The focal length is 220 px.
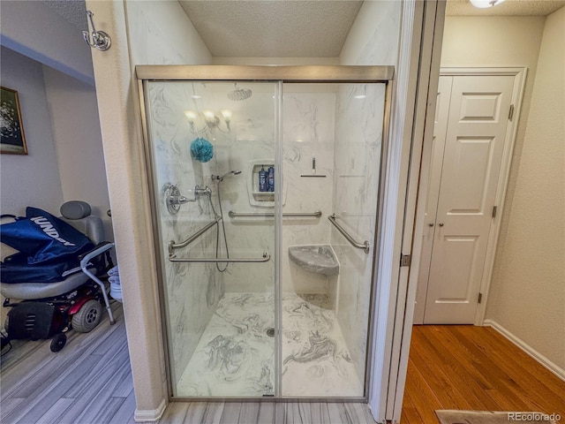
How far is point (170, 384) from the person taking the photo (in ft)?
4.54

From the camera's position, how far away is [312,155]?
90.4 inches

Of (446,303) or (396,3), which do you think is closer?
(396,3)

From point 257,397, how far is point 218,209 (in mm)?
1393

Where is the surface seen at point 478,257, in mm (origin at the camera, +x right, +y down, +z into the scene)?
(1689, 391, 1905)

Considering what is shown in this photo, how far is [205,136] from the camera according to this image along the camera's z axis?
1783 mm

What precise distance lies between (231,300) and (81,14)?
2592 mm

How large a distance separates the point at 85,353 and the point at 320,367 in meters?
1.83

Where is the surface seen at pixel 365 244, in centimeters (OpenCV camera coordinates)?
(52, 20, 139)

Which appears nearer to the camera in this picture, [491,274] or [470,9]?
[470,9]

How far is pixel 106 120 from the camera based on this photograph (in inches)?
39.0

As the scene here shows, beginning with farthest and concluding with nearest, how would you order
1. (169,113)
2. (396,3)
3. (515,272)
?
(515,272)
(169,113)
(396,3)

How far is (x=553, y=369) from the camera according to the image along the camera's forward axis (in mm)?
1544

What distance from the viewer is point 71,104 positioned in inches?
89.8

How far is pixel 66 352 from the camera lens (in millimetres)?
1744

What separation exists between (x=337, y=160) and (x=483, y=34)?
135 cm

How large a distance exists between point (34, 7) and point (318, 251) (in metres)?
2.89

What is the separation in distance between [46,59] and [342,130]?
2335 millimetres

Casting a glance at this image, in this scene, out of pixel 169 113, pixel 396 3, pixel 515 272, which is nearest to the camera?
pixel 396 3

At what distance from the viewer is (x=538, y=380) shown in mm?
1498

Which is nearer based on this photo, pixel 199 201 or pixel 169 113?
pixel 169 113

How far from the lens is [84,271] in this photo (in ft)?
6.08

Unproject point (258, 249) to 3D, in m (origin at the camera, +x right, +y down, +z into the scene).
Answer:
(-0.19, 0.30, 1.75)
